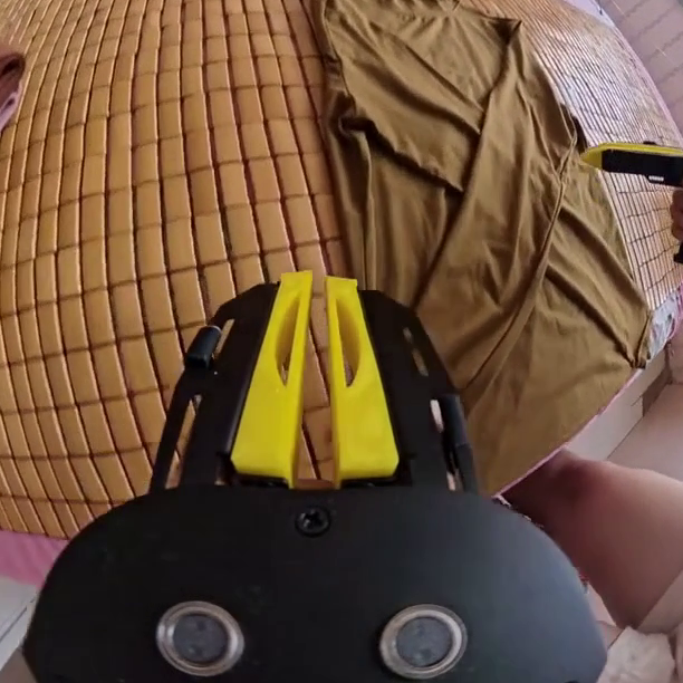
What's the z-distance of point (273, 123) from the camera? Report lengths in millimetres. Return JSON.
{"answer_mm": 263}
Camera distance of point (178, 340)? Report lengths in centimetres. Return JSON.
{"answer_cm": 25.0}
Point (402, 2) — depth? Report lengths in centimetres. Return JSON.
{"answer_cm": 29.8}
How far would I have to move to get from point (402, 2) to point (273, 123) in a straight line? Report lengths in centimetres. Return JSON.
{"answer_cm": 35.5}
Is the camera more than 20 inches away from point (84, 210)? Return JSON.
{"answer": false}
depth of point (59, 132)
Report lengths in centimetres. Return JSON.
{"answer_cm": 20.0}
